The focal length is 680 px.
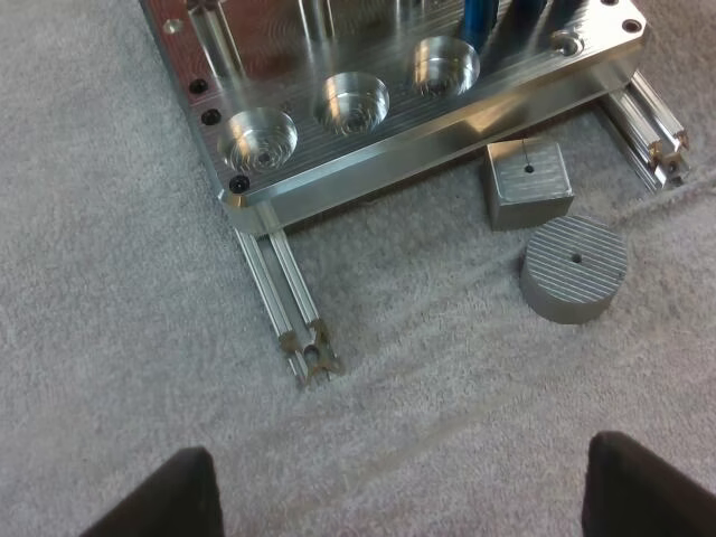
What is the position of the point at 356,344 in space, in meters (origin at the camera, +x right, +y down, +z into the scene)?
(-0.008, 0.033, 0.360)

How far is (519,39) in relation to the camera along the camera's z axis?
36.4 centimetres

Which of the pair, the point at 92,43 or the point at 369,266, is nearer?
the point at 369,266

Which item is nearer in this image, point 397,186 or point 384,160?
point 384,160

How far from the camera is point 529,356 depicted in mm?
350

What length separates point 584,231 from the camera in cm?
34.7

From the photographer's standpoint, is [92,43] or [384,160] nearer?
[384,160]

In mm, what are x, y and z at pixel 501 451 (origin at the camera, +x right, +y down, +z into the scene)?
(63, 83, 332)

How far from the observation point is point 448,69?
365 mm

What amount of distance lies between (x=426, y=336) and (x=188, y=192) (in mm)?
167

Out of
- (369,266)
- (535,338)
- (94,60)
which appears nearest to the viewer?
(535,338)

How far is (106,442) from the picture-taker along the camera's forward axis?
1.138 ft

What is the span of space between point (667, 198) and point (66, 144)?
1.179ft

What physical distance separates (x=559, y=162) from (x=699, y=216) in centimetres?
8.6

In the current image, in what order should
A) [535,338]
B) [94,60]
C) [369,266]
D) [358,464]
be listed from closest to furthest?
[358,464] < [535,338] < [369,266] < [94,60]

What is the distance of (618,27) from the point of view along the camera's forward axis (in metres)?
0.36

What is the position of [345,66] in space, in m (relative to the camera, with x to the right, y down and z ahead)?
(-0.014, -0.115, 0.365)

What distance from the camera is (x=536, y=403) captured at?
340 mm

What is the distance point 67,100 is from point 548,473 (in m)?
0.37

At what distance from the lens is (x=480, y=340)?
14.01 inches

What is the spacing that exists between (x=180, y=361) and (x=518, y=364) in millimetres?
177

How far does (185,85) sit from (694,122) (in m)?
0.29

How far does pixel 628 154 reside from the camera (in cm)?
39.3
